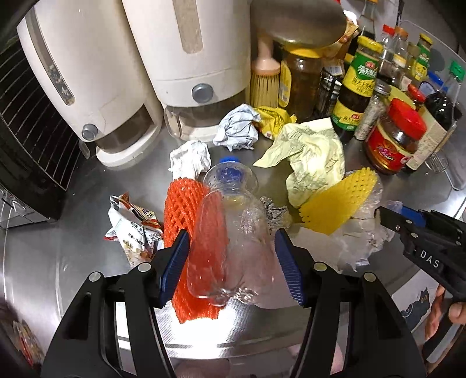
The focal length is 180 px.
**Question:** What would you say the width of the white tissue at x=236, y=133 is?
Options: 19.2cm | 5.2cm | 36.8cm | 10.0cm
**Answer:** 5.2cm

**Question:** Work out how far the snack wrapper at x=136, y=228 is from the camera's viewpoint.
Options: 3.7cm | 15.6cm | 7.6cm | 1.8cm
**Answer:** 15.6cm

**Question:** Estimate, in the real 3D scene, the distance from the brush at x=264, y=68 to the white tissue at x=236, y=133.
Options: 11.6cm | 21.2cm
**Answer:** 11.6cm

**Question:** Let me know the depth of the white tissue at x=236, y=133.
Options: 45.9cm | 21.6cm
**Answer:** 21.6cm

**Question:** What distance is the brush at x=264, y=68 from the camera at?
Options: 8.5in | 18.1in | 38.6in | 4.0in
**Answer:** 8.5in

